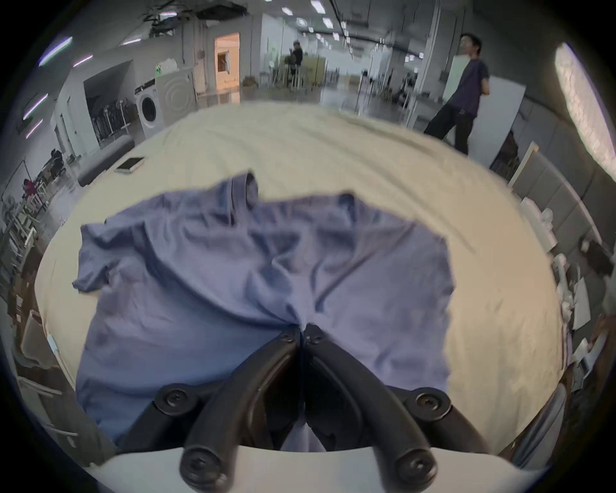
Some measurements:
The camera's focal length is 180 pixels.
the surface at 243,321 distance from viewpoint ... 5.5 inches
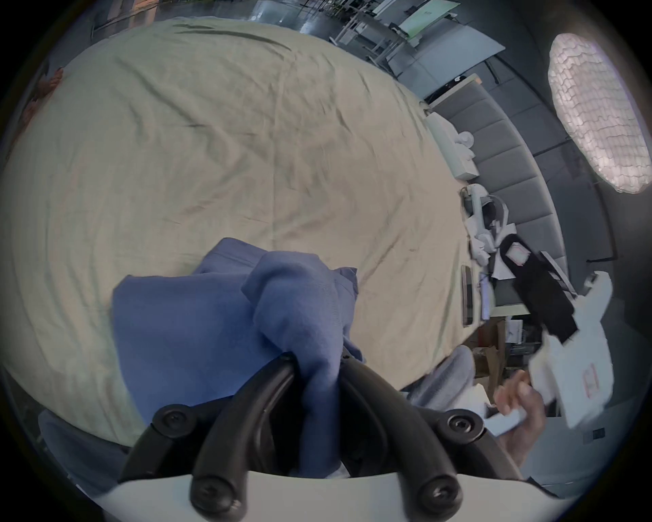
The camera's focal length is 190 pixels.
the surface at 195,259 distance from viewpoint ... 6.0 inches
